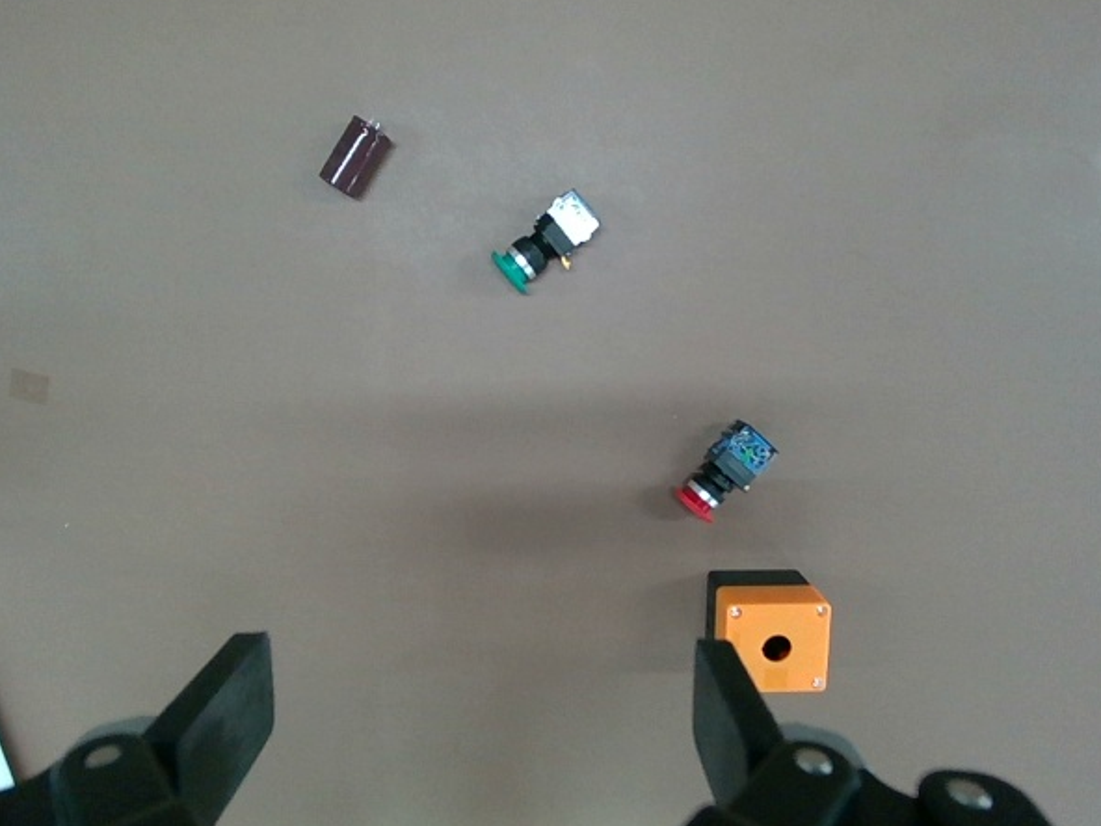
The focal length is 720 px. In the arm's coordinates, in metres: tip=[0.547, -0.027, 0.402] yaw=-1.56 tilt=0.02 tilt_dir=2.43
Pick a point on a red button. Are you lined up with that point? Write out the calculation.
Red button: at (718, 473)
Where the gripper would land: (524, 401)
Gap right in the picture ≈ 0.149 m
Gap up in the picture ≈ -0.055 m
Picture right, in the arm's axes = (cos(yaw), sin(yaw)) = (cos(-1.56), sin(-1.56)) = (0.011, -1.000)
Picture up, in the arm's axes = (-sin(yaw), cos(yaw)) = (1.000, 0.011)
Move = gap right × picture right + gap up × picture up = 0.149 × (0.011, -1.000) + (-0.055) × (1.000, 0.011) = (-0.053, -0.150) m
Goal = tip + move = (0.547, -0.027) + (-0.053, -0.150) = (0.494, -0.177) m
Distance to move = √((-0.053)² + (-0.150)²) = 0.159 m
Lined up (within 0.02 m)? 0.159 ≥ 0.02, so no
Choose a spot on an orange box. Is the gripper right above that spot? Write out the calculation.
Orange box: at (770, 635)
Where the gripper would land: (524, 401)
Gap right in the picture ≈ 0.181 m
Gap up in the picture ≈ -0.168 m
Picture right, in the arm's axes = (cos(yaw), sin(yaw)) = (cos(-1.56), sin(-1.56)) = (0.011, -1.000)
Picture up, in the arm's axes = (-sin(yaw), cos(yaw)) = (1.000, 0.011)
Move = gap right × picture right + gap up × picture up = 0.181 × (0.011, -1.000) + (-0.168) × (1.000, 0.011) = (-0.166, -0.183) m
Goal = tip + move = (0.547, -0.027) + (-0.166, -0.183) = (0.381, -0.210) m
Distance to move = √((-0.166)² + (-0.183)²) = 0.247 m
Lined up (within 0.02 m)? 0.247 ≥ 0.02, so no
